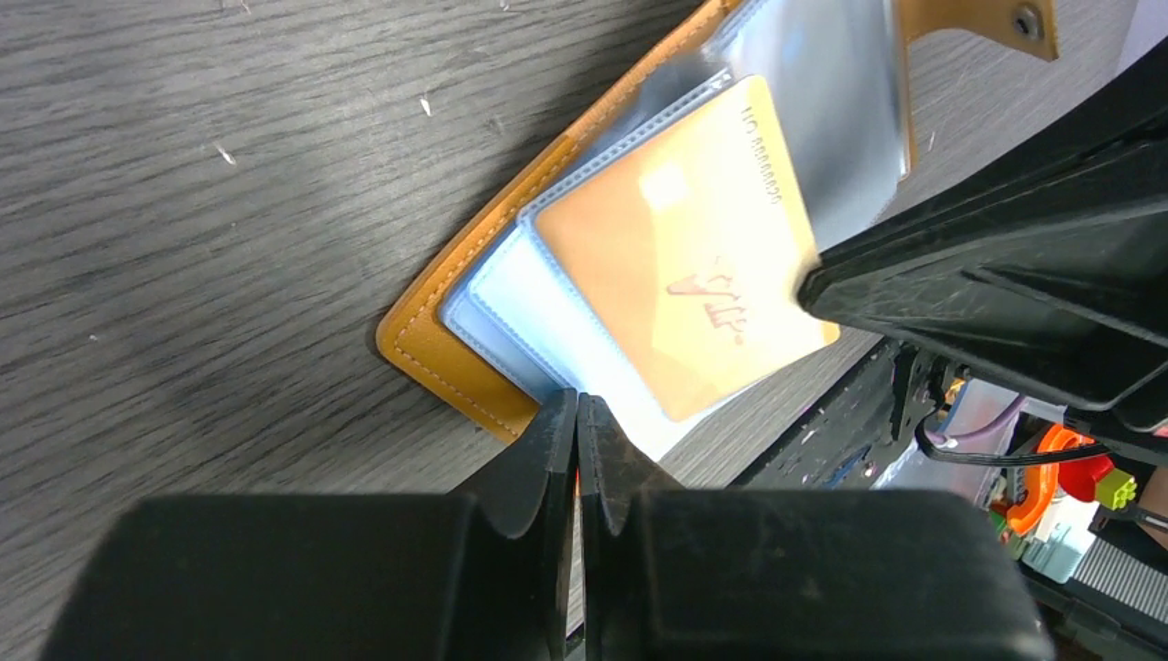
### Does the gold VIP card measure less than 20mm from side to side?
No

